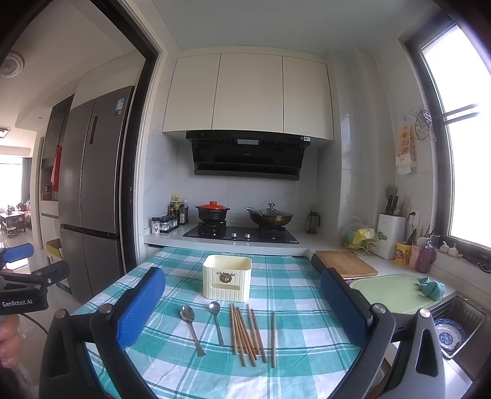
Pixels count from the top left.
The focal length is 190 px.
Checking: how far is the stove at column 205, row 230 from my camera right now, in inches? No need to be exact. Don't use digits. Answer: Fifty-one inches
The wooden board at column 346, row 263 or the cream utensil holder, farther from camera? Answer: The wooden board
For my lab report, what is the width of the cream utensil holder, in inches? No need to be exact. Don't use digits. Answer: Six inches
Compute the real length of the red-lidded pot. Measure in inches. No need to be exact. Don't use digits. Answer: Nine inches
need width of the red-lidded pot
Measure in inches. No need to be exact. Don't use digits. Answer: Six inches
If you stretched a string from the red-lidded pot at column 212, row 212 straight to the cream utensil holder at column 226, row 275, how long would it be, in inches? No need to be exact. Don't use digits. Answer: Thirty inches
